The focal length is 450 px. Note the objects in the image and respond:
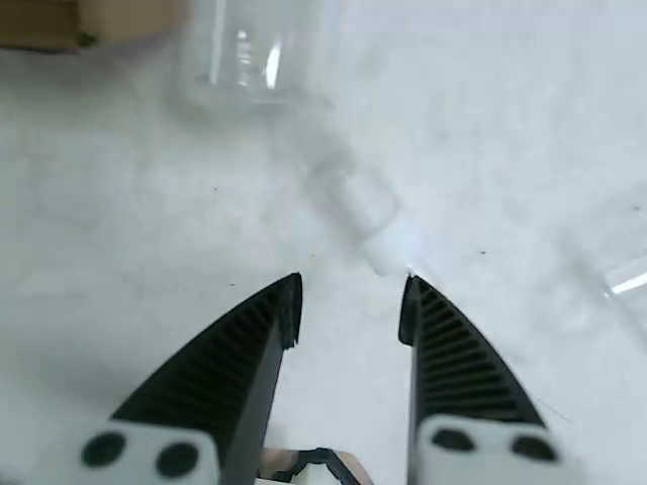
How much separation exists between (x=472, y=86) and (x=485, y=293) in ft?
0.274

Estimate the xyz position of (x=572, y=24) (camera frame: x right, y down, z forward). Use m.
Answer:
(0.074, -0.067, 0.141)

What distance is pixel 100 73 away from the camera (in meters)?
0.155

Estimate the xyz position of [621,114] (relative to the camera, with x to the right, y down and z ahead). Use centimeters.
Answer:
(9.6, -4.3, 15.3)

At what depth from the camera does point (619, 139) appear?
0.514ft

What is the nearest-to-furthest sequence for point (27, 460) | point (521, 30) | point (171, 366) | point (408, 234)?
point (171, 366) < point (521, 30) < point (408, 234) < point (27, 460)

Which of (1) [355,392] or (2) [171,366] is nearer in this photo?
(2) [171,366]

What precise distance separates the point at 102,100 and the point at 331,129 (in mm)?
80

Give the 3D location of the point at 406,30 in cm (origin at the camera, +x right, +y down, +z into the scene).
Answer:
(2.3, -6.7, 14.4)

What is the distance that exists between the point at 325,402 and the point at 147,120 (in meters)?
0.148

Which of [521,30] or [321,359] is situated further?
[321,359]

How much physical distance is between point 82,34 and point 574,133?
14.8 centimetres

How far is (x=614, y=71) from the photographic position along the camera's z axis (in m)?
0.146

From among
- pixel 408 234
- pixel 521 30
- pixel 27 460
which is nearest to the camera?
pixel 521 30

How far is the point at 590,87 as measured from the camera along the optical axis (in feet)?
0.489

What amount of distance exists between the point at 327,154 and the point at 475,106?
0.053 meters

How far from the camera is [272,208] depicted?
0.175 m

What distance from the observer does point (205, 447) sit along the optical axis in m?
0.074

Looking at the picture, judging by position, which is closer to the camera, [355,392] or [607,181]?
[607,181]

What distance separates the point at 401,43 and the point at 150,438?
0.130 metres

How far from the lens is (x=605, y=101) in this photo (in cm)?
15.1

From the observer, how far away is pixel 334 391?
218mm

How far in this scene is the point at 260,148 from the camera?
0.164 metres
